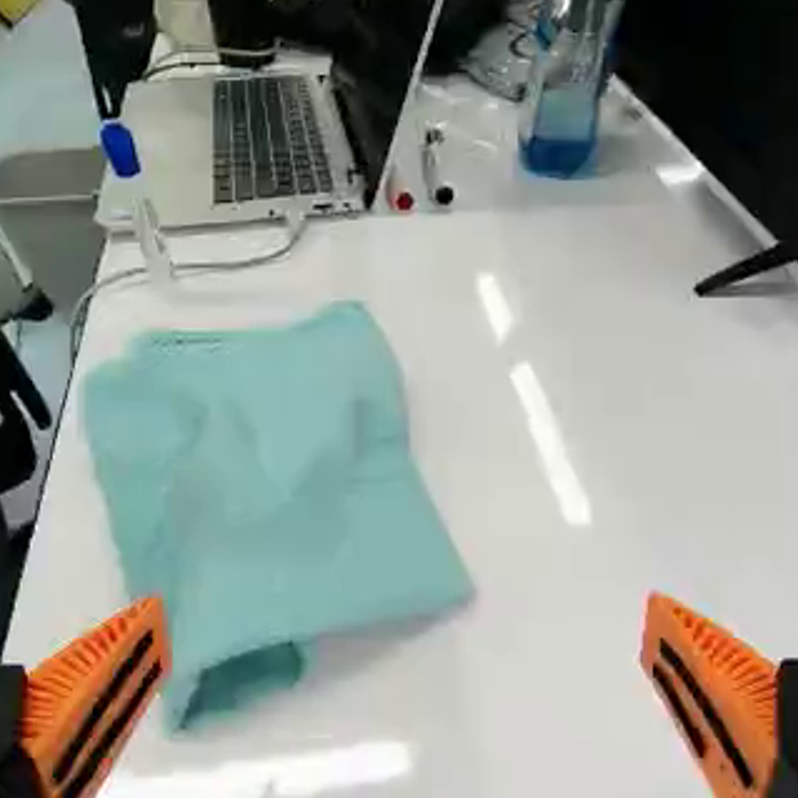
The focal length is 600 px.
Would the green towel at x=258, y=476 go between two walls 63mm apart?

nope

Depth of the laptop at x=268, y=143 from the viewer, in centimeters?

That's 55.8cm.

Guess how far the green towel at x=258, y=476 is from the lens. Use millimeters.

The green towel at x=258, y=476 sits about 309mm away.

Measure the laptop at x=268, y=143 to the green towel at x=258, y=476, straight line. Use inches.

~15.9in

